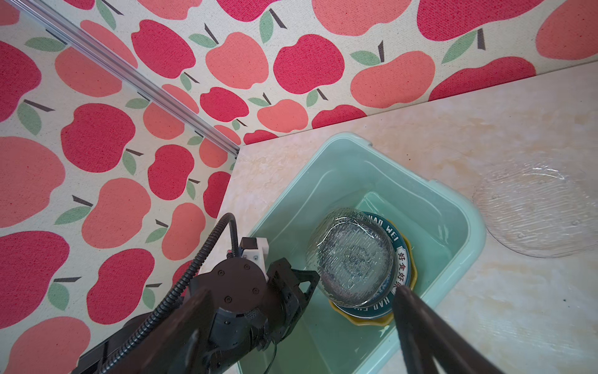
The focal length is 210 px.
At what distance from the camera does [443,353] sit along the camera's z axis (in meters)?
0.060

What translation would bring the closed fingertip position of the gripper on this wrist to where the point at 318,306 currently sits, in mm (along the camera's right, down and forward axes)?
(37, 210, 360)

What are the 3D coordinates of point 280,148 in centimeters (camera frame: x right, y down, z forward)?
(-7.8, -10.0, 75.1)

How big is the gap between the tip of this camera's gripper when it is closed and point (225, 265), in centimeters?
15.0

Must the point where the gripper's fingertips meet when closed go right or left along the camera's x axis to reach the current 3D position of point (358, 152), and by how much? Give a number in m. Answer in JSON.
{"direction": "right", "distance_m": 0.096}

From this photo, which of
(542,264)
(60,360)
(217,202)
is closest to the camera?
(542,264)

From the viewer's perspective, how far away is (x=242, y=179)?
0.801m

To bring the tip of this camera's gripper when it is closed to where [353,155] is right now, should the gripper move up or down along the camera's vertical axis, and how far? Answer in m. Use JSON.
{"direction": "up", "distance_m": 0.089}

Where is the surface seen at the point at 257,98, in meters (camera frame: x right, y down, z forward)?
(-0.141, -0.235, 0.649)

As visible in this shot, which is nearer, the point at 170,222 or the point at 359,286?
the point at 359,286

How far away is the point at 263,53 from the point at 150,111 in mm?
451

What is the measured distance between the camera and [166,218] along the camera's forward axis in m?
0.708

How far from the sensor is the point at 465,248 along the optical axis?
0.686ft

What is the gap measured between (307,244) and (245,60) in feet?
1.510

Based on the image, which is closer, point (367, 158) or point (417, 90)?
point (367, 158)

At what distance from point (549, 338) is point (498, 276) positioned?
7.6cm

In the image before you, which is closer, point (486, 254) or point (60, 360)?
point (486, 254)

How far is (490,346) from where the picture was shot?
0.988 feet

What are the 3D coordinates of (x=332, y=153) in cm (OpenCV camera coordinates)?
(5.5, -4.2, 37.8)

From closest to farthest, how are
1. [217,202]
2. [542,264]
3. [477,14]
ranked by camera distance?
[542,264] → [477,14] → [217,202]

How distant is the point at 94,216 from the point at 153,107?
0.354 metres

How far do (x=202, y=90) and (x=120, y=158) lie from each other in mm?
306

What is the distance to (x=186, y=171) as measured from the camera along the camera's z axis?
30.58 inches

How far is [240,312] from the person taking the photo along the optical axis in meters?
0.185

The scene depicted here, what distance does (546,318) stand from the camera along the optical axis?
284 millimetres

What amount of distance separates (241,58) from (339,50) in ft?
0.825

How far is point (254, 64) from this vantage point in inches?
21.48
